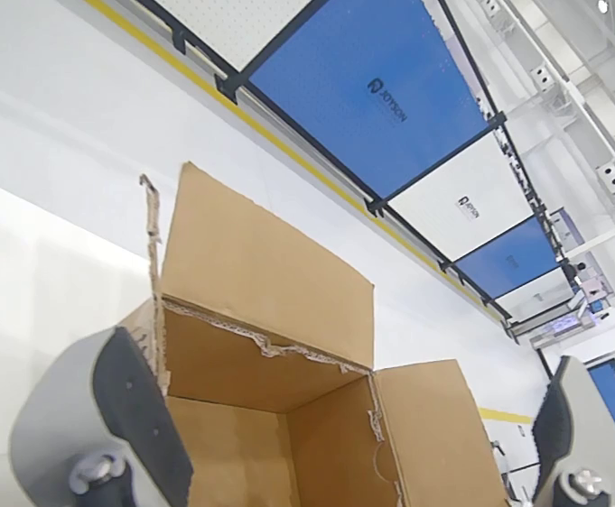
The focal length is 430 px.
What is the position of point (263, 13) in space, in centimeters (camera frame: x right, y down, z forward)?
(-20.8, -114.2, 231.5)

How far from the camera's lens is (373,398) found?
19.99 inches

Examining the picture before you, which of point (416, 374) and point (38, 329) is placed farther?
point (416, 374)

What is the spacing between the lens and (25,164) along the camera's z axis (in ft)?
4.473

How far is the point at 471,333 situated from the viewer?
380.9 centimetres

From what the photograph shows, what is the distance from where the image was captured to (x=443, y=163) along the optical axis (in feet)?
10.201

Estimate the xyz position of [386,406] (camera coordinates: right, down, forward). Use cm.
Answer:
(9.7, 18.6, 50.2)

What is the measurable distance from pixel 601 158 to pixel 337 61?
4317 millimetres

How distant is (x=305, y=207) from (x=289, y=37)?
33.35 inches

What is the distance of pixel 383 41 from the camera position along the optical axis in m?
2.470

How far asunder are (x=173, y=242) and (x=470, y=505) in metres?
0.413

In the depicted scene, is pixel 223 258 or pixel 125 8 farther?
pixel 125 8

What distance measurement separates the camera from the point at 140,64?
2.143 meters

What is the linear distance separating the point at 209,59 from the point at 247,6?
1.092ft

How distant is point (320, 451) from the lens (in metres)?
0.528

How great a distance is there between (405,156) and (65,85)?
79.45 inches

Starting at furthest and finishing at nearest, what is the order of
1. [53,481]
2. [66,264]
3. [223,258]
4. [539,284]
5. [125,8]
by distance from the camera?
[539,284] > [125,8] > [66,264] > [223,258] > [53,481]

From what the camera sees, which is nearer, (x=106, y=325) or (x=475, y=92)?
(x=106, y=325)

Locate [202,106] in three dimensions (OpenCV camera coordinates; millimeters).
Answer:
(-512, -716, 2337)

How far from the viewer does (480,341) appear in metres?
3.915

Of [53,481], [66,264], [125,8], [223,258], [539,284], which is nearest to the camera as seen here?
[53,481]

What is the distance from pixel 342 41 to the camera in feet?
8.054

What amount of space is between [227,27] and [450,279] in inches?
112.99
